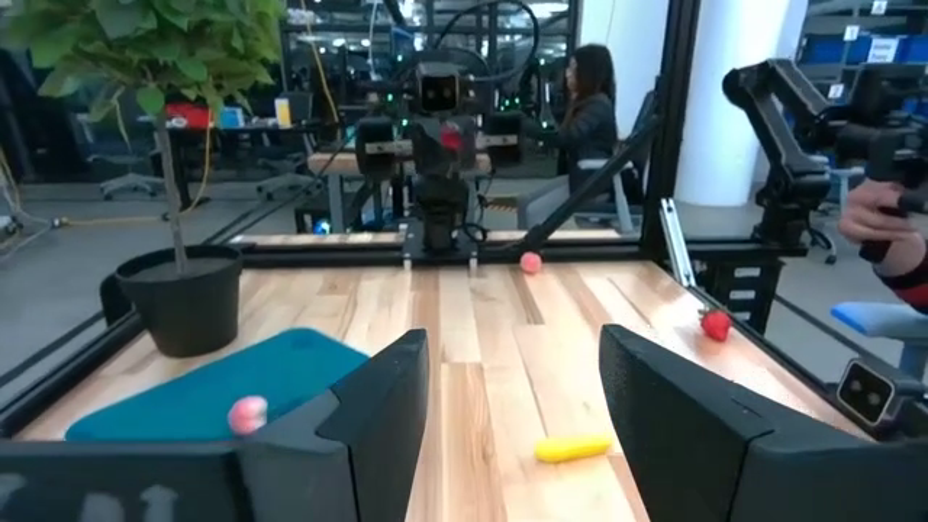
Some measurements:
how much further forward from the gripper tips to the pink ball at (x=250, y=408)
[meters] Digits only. 0.228
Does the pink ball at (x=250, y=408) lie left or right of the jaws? left
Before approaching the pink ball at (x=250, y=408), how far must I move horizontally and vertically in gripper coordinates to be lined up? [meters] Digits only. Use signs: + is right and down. (-0.193, 0.189)
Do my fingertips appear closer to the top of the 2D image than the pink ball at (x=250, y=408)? yes
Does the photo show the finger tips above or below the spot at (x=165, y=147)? below
